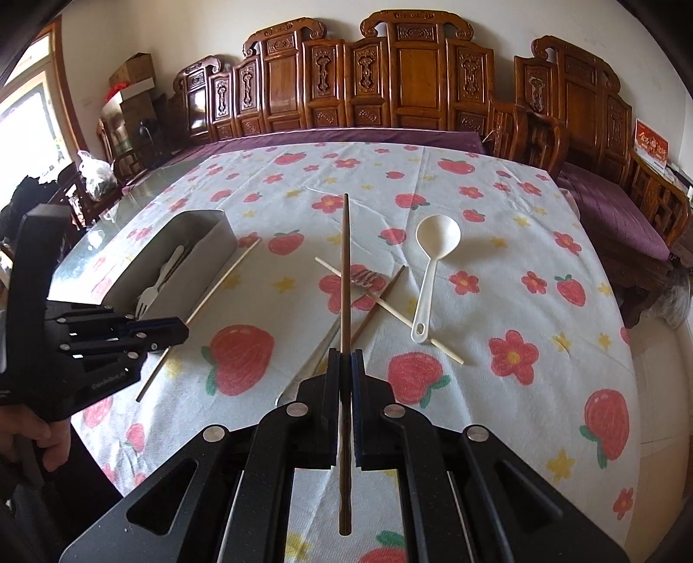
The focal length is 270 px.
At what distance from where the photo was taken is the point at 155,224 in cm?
46.8

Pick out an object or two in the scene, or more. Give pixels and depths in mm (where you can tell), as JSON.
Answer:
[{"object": "dark brown chopstick", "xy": [345, 269]}, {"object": "white cloth", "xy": [476, 303], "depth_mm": 251}]

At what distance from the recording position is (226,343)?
252 millimetres

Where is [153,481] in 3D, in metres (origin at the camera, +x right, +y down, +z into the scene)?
(-0.049, 0.048, 0.041)

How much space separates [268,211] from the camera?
1.351 feet

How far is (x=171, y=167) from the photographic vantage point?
799mm

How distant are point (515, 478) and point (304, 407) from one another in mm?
68

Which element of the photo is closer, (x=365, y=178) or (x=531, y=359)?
(x=531, y=359)

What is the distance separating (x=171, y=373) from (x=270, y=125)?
1.448m

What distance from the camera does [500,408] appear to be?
0.179m

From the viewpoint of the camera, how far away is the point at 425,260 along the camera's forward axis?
30.0 cm

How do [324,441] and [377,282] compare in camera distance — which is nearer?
[324,441]

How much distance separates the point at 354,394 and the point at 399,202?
1.151 feet

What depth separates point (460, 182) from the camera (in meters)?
0.425

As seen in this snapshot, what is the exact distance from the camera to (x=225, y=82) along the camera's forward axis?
44.63 inches

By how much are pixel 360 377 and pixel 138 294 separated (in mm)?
371

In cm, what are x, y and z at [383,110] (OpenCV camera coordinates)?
(18.1, -84.8, 102.4)

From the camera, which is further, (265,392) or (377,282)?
(377,282)
